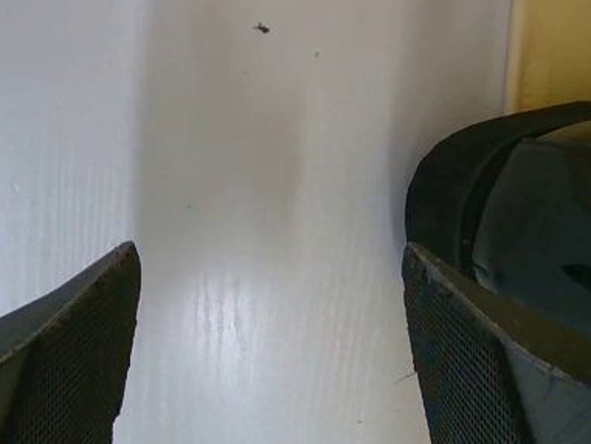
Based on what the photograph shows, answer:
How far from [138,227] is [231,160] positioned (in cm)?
3.8

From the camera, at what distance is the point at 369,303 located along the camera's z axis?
23.3 centimetres

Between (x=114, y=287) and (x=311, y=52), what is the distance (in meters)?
0.120

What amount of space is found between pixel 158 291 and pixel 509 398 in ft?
0.474

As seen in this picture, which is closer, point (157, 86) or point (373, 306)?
point (157, 86)

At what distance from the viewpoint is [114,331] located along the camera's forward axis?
123 millimetres

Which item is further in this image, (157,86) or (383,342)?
(383,342)

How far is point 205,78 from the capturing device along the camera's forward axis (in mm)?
198

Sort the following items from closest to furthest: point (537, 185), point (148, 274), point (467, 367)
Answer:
point (467, 367) < point (537, 185) < point (148, 274)

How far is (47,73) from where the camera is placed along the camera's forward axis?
0.602ft

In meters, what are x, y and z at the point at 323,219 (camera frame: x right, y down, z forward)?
(0.010, -0.001, 0.221)

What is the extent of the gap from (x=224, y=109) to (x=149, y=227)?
47 mm

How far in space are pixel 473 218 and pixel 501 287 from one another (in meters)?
0.023

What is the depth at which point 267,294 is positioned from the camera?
0.219m

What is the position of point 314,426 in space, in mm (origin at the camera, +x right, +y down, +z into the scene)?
(7, 76, 234)

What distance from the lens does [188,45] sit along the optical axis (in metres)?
0.195

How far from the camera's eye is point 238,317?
0.217 m

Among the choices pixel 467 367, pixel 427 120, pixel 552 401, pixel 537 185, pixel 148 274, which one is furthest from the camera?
pixel 427 120

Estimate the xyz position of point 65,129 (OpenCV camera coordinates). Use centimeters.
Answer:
(-7.3, -2.9, 18.8)

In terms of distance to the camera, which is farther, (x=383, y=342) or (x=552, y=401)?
(x=383, y=342)

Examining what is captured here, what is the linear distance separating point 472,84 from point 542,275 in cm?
8.9

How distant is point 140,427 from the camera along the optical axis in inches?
8.41

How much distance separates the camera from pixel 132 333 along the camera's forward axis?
0.137 m
